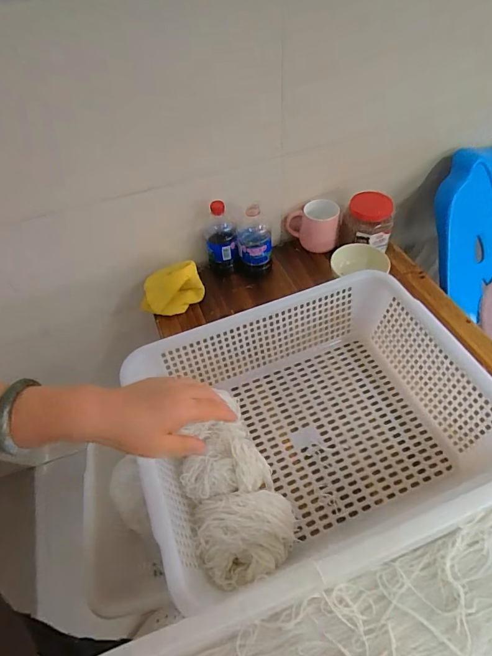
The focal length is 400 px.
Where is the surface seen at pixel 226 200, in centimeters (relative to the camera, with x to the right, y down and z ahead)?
(-4.5, -29.3, 91.3)

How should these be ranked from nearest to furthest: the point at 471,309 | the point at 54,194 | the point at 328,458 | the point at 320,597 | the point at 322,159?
the point at 320,597 < the point at 328,458 < the point at 54,194 < the point at 322,159 < the point at 471,309

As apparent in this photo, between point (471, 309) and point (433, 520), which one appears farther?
point (471, 309)

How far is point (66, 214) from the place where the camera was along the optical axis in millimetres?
763

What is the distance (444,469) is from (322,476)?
186 mm

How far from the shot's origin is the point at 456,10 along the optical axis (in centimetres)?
74.6

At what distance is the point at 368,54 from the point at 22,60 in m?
0.60

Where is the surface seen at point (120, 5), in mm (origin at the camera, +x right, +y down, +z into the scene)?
(-179, -459, 565)

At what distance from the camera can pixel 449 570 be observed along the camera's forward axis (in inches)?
16.36

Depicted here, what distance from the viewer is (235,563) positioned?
0.51 m

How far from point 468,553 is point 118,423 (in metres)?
0.39

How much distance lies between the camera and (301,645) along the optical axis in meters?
0.40

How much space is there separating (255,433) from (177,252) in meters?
0.45

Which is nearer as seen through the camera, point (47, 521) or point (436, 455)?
point (436, 455)

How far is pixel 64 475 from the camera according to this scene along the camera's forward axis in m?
1.34

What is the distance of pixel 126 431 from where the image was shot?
0.38 m

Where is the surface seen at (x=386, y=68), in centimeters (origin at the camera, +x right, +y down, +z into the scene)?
(28.2, -52.1, 79.4)

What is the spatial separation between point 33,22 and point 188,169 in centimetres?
35.3

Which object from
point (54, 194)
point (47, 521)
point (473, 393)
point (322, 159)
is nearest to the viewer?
point (473, 393)

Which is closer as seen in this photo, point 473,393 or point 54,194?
point 473,393

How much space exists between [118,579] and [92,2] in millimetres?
1000

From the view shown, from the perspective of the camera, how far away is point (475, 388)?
56.2cm

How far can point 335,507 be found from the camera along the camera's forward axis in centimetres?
58.0
